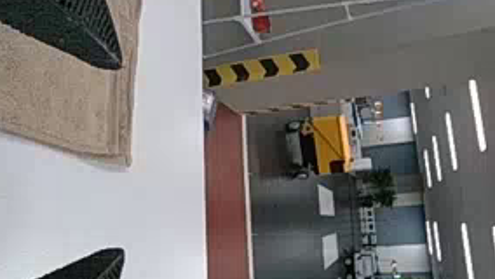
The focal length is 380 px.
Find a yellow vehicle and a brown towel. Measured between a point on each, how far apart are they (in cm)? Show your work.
Yellow vehicle: pixel (318, 136), depth ≈ 472.9 cm
Brown towel: pixel (32, 93), depth ≈ 30.8 cm
Gap across the image ≈ 81.2 cm
Depth gap = 472.9 - 30.8 = 442.1 cm
Total distance = √(gap across the image² + depth gap²) = √(81.2² + 442.1²) = 449.5 cm
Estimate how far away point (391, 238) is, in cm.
1482.8
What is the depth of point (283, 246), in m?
4.21
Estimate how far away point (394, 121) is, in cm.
1460.6
